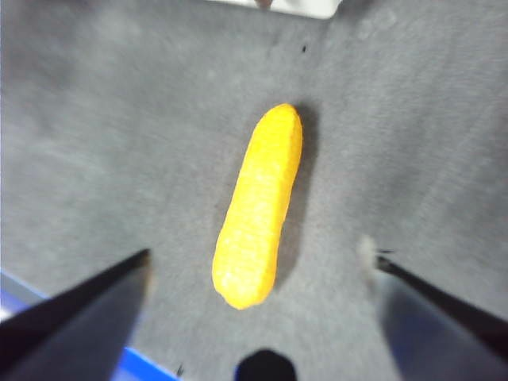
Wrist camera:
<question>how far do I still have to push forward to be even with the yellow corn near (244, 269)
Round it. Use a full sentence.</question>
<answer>Counting only the direction the gripper points, the yellow corn near (244, 269) is ahead of the jaw tips by 7 centimetres.</answer>
